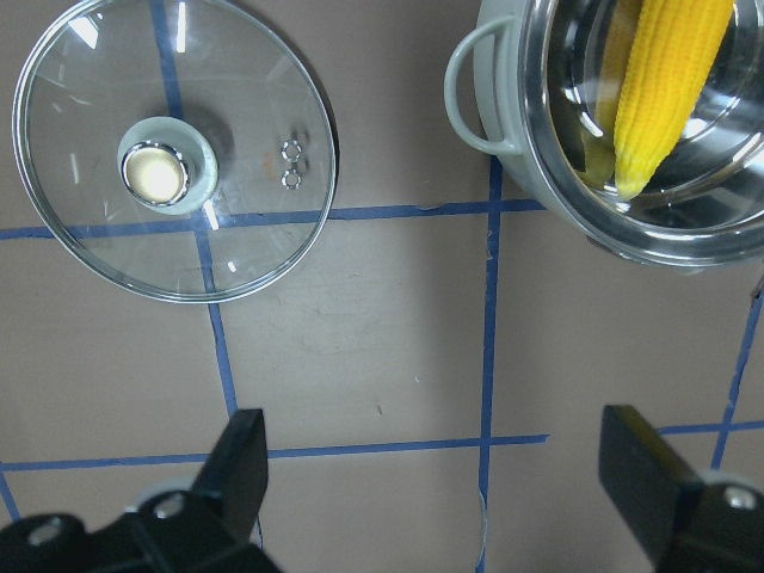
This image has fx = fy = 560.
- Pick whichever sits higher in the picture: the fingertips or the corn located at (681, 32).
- The corn located at (681, 32).
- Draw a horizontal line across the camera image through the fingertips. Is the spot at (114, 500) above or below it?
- Below.
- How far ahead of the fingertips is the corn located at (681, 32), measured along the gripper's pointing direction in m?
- 0.212 meters.
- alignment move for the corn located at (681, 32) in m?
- Right by 0.157 meters, then up by 0.150 meters.
